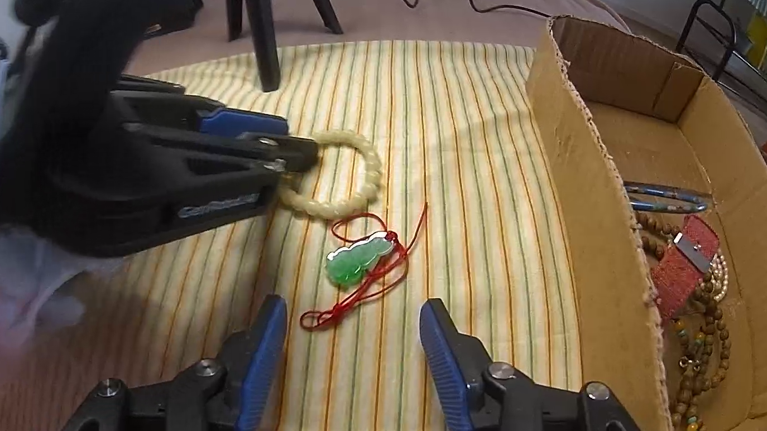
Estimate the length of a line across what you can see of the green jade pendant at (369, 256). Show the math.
True span ≈ 3.1 cm
Endpoints: (327, 274), (393, 246)
Apparent span = √((393 − 327)² + (274 − 246)²) = 72 px
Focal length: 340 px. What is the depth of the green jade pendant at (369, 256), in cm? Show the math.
Distance from the camera = focal length × true span ÷ apparent span = 340 × 3.1 ÷ 72 = 14.6 cm
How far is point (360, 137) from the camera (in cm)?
18.6
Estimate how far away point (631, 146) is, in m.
0.168
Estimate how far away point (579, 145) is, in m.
0.118
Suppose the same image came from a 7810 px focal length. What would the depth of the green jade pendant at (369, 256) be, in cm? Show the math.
Distance from the camera = focal length × true span ÷ apparent span = 7810 × 3.1 ÷ 72 = 336.3 cm
